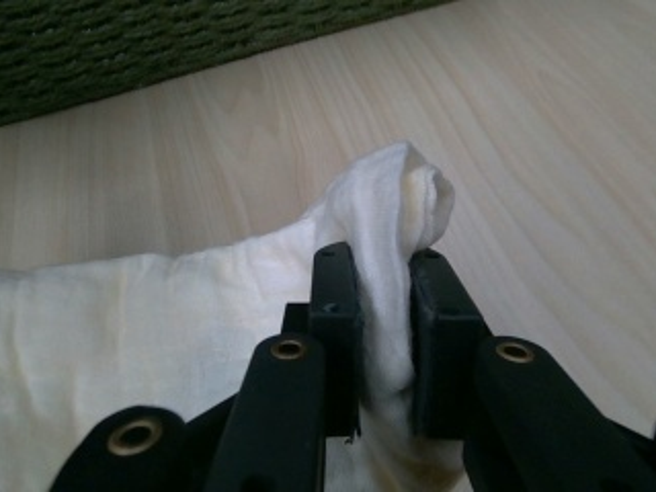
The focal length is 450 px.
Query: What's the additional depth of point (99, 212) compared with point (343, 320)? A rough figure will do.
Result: Approximately 169 mm.
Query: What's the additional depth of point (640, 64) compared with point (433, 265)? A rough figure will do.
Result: Approximately 169 mm.
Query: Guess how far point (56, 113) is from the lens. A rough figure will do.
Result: Approximately 287 mm.
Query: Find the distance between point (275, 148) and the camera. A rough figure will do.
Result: Approximately 252 mm.
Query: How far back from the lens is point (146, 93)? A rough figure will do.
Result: Approximately 289 mm.
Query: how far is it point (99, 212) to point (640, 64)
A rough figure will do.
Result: Approximately 321 mm.
